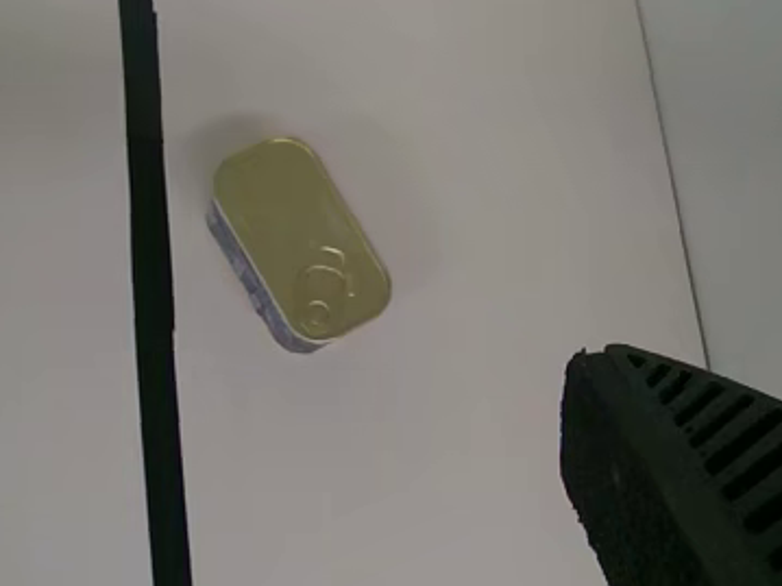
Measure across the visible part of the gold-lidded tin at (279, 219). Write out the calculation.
True span ≈ 9.9 cm
Opposite edges: (240, 151), (345, 331)
Span in pixels = sqrt((345 - 240)^2 + (331 - 151)^2) = 208 px
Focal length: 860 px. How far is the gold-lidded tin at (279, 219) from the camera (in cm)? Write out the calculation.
Depth = focal length * true span / span in pixels = 860 * 9.9 / 208 = 40.9 cm
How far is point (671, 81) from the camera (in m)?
0.518
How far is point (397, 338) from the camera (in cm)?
45.3
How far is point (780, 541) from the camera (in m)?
0.076
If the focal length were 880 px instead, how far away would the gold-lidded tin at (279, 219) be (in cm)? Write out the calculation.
Depth = focal length * true span / span in pixels = 880 * 9.9 / 208 = 41.9 cm
